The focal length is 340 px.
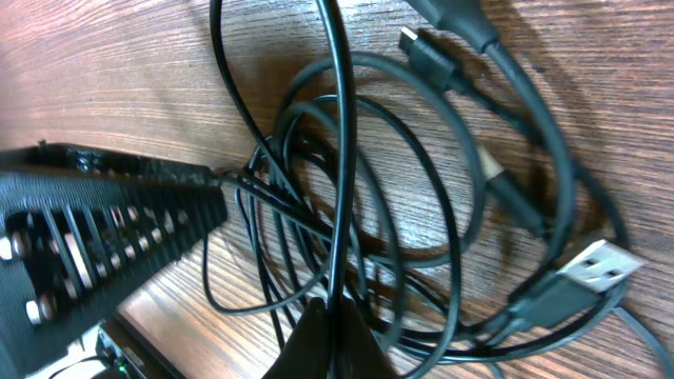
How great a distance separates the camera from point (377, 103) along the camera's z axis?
0.395ft

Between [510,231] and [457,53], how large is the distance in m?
0.056

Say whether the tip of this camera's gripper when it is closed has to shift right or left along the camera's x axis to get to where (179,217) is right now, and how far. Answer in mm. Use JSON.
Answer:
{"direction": "left", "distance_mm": 56}

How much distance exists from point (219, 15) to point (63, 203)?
10.0 centimetres

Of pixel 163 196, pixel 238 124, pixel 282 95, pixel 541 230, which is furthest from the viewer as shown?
pixel 238 124

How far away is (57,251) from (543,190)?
0.148 metres

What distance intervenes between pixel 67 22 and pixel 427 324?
1.143ft

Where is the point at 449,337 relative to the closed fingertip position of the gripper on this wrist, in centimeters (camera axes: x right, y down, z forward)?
(4.0, 1.6, 2.2)

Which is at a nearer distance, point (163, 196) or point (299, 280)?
point (163, 196)

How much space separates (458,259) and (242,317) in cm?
17.5

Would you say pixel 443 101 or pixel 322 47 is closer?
pixel 443 101

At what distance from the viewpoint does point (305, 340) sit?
68mm

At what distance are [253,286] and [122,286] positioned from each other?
105 mm

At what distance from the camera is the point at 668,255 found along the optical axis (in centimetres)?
8.3

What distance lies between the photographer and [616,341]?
96mm

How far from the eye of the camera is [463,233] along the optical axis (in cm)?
11.5

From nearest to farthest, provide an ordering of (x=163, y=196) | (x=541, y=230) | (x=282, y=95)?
1. (x=541, y=230)
2. (x=163, y=196)
3. (x=282, y=95)

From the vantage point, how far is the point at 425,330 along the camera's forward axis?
0.453 ft

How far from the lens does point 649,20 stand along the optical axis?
0.242 ft

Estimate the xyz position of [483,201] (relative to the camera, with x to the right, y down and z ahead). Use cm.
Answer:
(4.6, 0.4, 10.5)

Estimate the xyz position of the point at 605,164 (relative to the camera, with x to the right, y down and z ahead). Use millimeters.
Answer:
(69, -6, 86)

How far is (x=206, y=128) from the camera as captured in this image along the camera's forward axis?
19.4cm

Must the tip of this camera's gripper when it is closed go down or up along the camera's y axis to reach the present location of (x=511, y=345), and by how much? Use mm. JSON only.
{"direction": "down", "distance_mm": 19}

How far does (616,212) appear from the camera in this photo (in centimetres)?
8.6

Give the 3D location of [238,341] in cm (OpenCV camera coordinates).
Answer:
(-7.1, 11.4, 25.2)

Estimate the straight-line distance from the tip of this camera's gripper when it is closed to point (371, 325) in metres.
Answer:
0.063

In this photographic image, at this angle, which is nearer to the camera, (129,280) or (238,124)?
(129,280)
